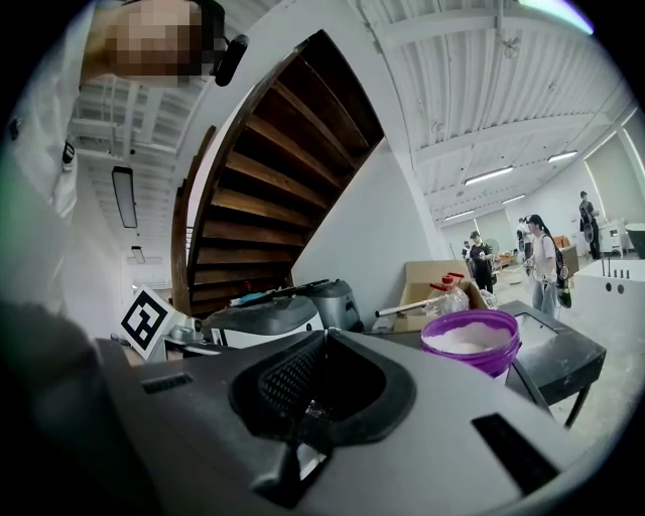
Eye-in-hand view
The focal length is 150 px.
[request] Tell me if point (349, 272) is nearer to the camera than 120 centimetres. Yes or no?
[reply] No.
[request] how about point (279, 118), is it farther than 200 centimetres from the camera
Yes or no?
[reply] No.
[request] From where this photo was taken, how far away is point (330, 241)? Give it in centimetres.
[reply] Its depth is about 178.4 centimetres.
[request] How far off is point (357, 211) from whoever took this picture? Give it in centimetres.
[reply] I'd say 161.6 centimetres.
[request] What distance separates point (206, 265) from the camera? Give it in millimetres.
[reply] Its depth is about 1201 millimetres.
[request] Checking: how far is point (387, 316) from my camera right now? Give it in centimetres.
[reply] Somewhere near 126.0 centimetres.
